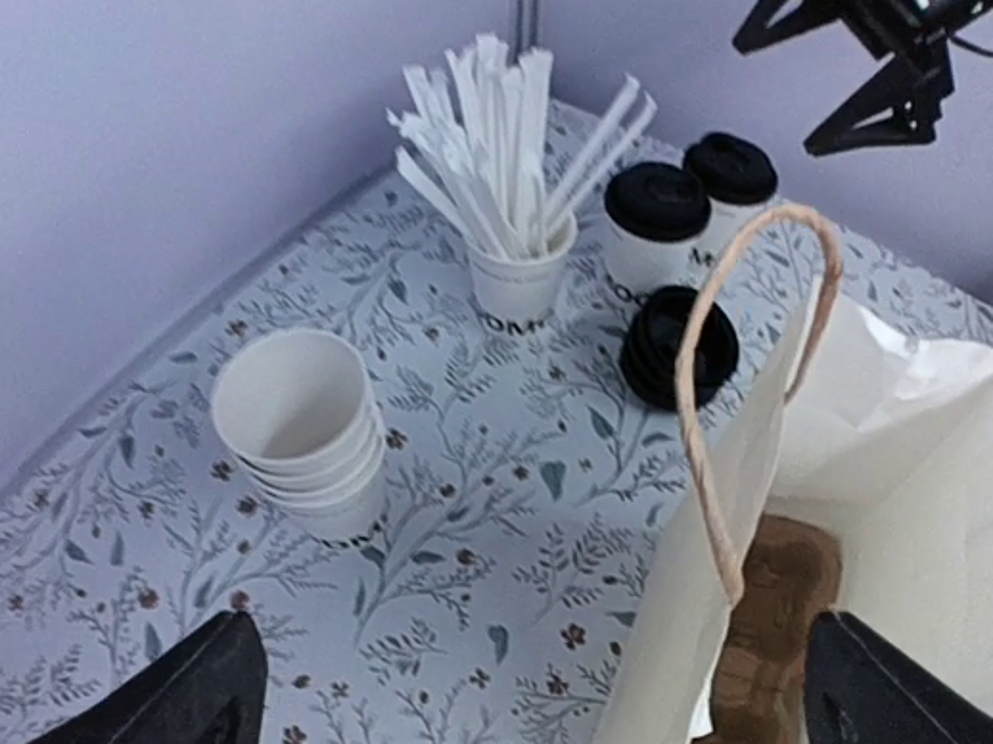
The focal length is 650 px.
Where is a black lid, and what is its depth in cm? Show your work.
Position in the image: (658, 202)
Endpoints: (604, 202), (708, 202)
Apparent size = 708 − 604 = 104 px
Actual size ≈ 8.4 cm
Depth = focal length × actual size / apparent size = 650 × 8.4 / 104 = 52.5 cm
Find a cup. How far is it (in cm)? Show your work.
Position in the image: (512, 288)
Endpoints: (474, 293), (565, 270)
Apparent size = √((565 − 474)² + (293 − 270)²) = 94 px
Actual size ≈ 7.5 cm
Depth = focal length × actual size / apparent size = 650 × 7.5 / 94 = 51.9 cm
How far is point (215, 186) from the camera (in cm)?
54.3
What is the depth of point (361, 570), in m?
0.424
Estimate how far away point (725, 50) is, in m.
0.696
